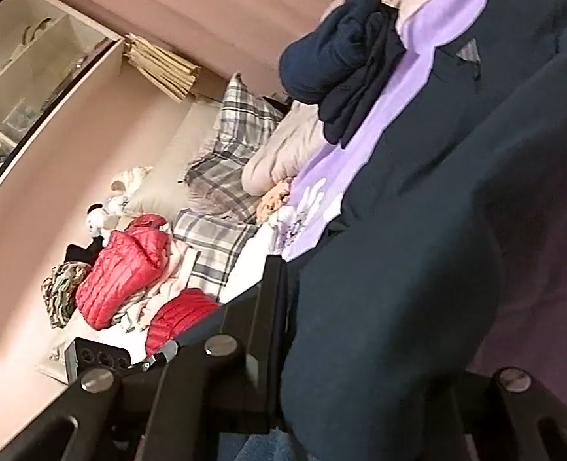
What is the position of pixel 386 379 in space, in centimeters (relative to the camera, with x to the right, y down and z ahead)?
(1.9, 2.9, 7.2)

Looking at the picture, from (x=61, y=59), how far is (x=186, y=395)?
2.214 meters

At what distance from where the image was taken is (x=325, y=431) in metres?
0.072

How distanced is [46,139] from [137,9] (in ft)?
2.541

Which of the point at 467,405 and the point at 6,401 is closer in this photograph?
the point at 467,405

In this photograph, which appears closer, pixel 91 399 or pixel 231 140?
pixel 91 399

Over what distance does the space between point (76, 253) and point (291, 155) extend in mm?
1035

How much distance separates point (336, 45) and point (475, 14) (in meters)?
0.306

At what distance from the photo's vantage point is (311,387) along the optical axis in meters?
0.078

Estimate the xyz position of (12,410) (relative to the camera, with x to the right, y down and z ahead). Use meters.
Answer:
(-1.177, 0.835, 1.336)

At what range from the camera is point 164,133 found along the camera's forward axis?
76.94 inches

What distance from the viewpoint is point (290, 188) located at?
117.1 centimetres

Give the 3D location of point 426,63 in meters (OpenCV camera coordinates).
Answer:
(0.263, -0.302, 0.662)

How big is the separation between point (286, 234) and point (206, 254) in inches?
14.24

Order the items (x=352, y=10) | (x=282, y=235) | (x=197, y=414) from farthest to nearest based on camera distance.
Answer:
(x=282, y=235) → (x=352, y=10) → (x=197, y=414)

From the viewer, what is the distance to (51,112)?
1526 mm

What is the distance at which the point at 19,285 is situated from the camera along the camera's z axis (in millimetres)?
1491

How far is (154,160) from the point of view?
189.7 centimetres

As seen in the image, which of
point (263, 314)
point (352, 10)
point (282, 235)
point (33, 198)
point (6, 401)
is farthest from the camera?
point (33, 198)

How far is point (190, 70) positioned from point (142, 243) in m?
0.922

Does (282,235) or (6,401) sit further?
(6,401)

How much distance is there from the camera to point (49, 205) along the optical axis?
164.5 cm

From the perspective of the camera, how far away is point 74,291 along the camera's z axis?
139.7 centimetres
